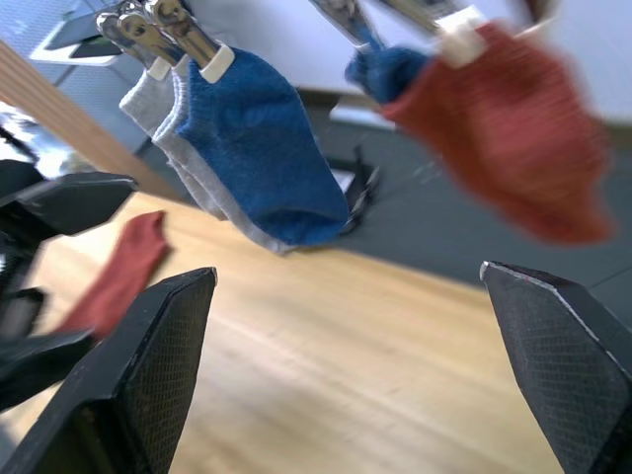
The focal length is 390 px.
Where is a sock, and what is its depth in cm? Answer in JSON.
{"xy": [247, 123], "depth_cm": 25.8}
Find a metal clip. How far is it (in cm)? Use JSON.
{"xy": [350, 15], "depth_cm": 16.1}
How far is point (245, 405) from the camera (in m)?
0.300
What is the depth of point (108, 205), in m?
0.195
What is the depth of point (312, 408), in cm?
27.9
